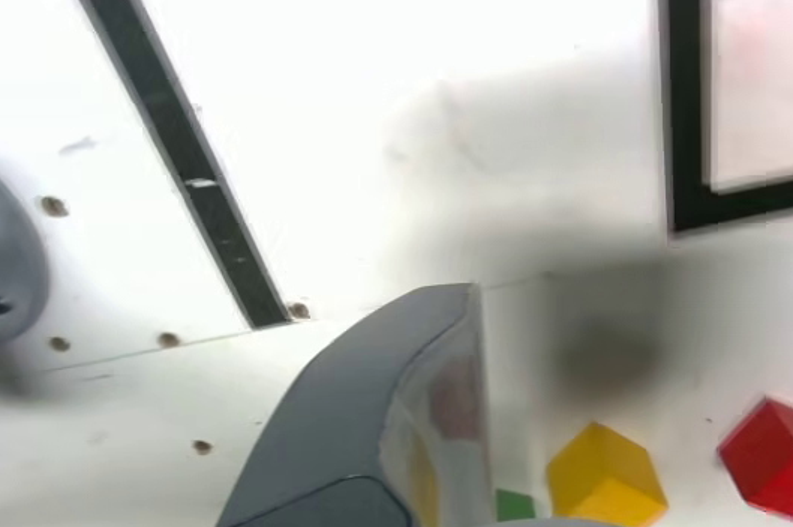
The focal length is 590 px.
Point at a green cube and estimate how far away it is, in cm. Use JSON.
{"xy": [516, 503], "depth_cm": 32.3}
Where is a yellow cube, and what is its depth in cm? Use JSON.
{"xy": [606, 473], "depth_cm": 27.3}
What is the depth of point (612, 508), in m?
0.28
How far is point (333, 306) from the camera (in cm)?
26.1
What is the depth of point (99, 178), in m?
0.23
